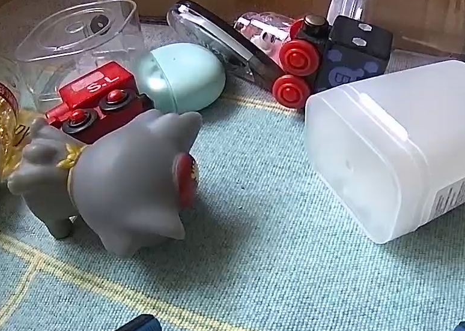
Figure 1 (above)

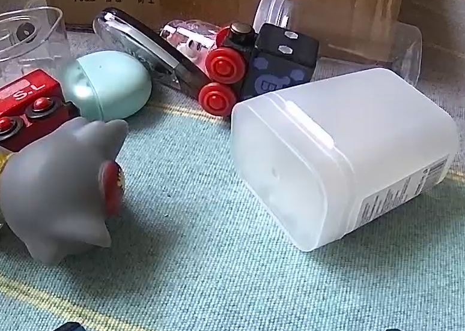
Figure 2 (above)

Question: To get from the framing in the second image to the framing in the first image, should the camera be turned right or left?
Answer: left

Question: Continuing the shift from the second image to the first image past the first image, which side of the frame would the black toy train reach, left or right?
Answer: right

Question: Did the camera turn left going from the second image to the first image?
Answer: yes

